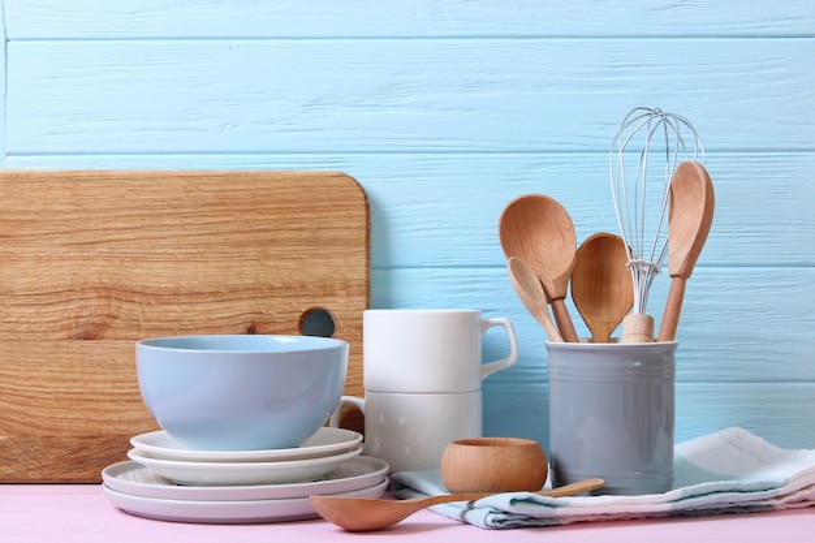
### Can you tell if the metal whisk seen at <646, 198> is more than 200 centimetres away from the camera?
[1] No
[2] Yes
1

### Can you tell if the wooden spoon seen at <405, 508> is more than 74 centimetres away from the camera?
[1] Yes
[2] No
1

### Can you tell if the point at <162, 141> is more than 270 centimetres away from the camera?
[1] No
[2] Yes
1

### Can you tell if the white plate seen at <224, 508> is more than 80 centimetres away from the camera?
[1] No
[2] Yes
2

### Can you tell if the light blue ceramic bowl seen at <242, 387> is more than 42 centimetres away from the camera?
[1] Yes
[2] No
1

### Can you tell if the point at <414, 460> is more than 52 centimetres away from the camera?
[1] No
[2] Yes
2

